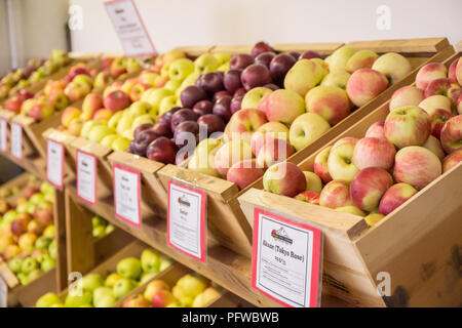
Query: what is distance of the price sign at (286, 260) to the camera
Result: The camera depth at the price sign at (286, 260) is 42 inches.
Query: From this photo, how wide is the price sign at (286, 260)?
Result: The breadth of the price sign at (286, 260) is about 4 inches.
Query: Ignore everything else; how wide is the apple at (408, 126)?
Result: Side to side, the width of the apple at (408, 126) is about 3 inches.
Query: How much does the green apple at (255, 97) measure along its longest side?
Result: The span of the green apple at (255, 97) along its longest direction is 3 inches.
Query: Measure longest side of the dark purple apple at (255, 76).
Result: Taking its longest dimension, the dark purple apple at (255, 76) measures about 3 inches.
